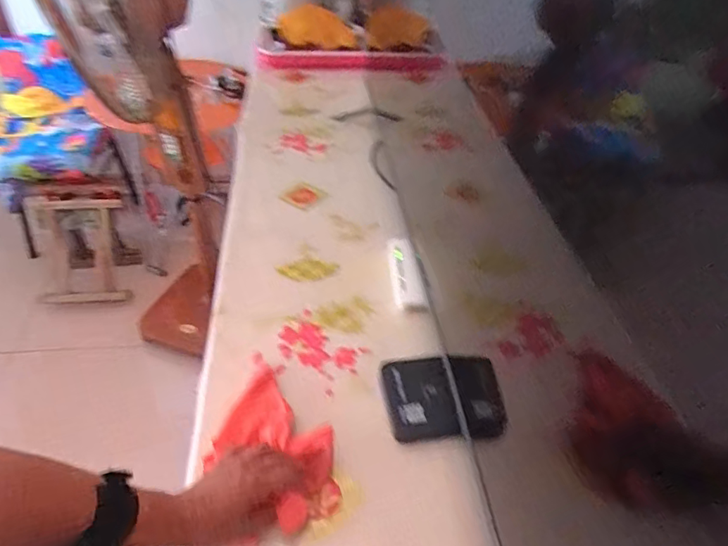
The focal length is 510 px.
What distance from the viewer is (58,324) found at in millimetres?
1741

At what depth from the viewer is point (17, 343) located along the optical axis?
169.4 cm

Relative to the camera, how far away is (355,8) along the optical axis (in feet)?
6.127

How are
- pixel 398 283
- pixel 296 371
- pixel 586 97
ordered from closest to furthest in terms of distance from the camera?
pixel 296 371 < pixel 398 283 < pixel 586 97

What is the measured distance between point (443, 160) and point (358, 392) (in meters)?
0.663

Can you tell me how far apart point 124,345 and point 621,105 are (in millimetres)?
2151

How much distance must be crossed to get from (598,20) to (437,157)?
1.952ft

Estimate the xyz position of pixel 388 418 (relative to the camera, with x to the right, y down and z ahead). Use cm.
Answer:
(2.9, 17.2, 60.8)

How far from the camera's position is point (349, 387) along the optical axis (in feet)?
2.143

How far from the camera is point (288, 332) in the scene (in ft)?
2.388

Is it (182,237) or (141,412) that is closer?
(141,412)

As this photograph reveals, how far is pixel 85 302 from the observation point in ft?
5.779

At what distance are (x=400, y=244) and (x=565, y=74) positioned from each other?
95.4cm

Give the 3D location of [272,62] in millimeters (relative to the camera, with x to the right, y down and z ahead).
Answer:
(-254, -585, 1432)

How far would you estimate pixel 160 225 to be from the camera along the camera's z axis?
2.027 m

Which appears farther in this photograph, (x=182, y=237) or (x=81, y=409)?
(x=182, y=237)

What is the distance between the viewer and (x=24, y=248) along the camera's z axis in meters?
1.976

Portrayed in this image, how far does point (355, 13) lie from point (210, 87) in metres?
0.615

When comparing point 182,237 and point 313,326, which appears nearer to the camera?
point 313,326

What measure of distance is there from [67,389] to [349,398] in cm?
141.8

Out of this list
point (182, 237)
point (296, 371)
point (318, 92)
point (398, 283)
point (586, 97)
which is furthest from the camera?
point (182, 237)

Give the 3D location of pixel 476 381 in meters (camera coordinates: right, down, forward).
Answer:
(0.143, 0.137, 0.653)

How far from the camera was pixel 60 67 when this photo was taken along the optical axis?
171.6 centimetres
